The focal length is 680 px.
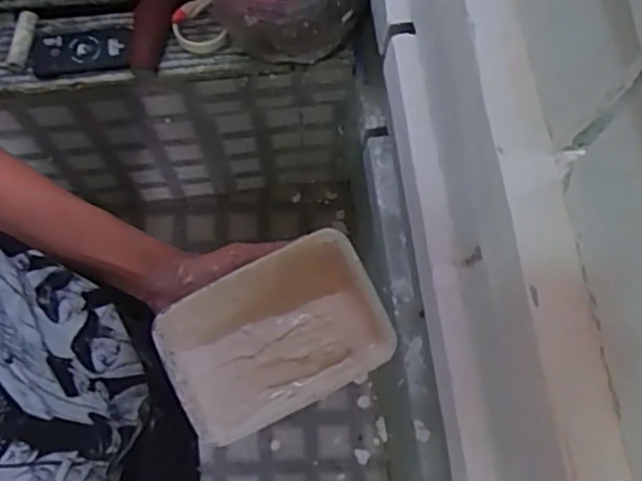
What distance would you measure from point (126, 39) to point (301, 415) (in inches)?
33.67

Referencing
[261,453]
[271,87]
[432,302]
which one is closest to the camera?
[432,302]

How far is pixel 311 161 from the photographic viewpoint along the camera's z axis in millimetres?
1507

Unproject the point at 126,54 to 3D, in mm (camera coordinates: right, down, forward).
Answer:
(-315, -302, 1107)

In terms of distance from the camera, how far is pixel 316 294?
56.8 centimetres

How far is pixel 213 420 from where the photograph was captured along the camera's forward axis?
52.8cm

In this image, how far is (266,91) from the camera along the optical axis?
1195 mm

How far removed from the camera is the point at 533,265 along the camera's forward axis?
48.7cm

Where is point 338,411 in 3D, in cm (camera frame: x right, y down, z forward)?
(3.8, 37.8, 150.5)

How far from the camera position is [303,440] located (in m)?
1.48

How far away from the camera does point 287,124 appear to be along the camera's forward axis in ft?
4.33

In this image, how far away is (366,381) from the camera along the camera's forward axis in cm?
151.3

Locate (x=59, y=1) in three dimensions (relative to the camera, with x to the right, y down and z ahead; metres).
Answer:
(-0.443, -0.404, 1.154)

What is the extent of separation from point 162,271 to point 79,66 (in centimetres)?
67.6

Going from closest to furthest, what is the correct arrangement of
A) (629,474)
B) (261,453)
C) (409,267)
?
1. (629,474)
2. (409,267)
3. (261,453)

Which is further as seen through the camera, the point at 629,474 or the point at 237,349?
the point at 237,349

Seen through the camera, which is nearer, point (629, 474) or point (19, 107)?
point (629, 474)

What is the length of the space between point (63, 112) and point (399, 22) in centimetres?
59.9

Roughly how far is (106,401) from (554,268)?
0.33 metres

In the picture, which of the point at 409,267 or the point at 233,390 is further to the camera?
the point at 409,267

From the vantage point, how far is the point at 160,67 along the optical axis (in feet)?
3.65

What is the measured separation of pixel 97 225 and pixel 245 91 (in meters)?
0.68

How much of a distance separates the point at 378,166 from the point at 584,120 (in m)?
0.64
